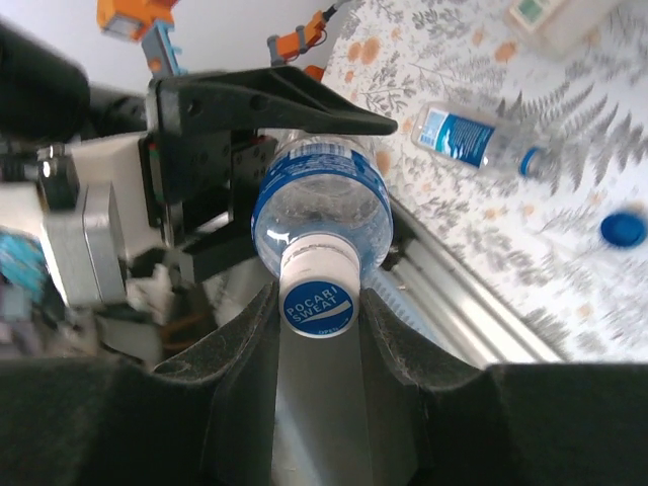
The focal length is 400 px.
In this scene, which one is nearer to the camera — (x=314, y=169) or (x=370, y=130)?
(x=314, y=169)

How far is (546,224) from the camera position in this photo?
0.381 metres

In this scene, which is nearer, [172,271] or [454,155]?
[454,155]

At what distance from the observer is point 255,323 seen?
0.336 feet

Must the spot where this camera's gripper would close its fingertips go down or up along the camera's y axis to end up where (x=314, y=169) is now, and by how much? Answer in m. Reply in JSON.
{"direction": "up", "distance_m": 0.050}

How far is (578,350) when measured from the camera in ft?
1.159

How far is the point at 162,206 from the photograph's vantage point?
205 millimetres

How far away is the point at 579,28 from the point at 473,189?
174mm

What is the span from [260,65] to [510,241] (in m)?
0.534

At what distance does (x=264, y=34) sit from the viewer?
683 millimetres

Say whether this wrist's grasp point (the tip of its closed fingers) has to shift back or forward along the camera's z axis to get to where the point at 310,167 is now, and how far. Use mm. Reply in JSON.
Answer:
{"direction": "forward", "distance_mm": 25}

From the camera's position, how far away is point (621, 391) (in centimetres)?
3.5

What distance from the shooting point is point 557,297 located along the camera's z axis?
370 millimetres

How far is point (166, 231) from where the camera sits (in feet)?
0.701

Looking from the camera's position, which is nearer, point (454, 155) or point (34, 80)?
point (34, 80)

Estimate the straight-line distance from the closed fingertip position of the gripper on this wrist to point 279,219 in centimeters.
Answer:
4.2

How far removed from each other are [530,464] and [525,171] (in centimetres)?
38.0

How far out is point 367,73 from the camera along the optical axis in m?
0.607

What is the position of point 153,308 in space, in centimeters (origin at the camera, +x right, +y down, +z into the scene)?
(-58.0, 22.5, 133.3)

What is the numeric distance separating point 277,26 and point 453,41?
340mm

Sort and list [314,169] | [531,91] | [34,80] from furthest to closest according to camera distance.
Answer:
[531,91] → [34,80] → [314,169]

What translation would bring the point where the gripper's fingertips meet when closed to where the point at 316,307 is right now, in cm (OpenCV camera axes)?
(-0.1, 0.0, -3.3)

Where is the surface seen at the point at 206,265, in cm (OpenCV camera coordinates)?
(-6.5, 1.3, 21.6)

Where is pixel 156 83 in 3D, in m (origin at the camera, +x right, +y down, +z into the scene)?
(-0.072, -0.067, 0.168)

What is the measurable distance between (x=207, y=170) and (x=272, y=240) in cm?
6.6

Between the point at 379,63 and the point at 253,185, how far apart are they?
42.0cm

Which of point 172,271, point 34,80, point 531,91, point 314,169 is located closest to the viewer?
point 314,169
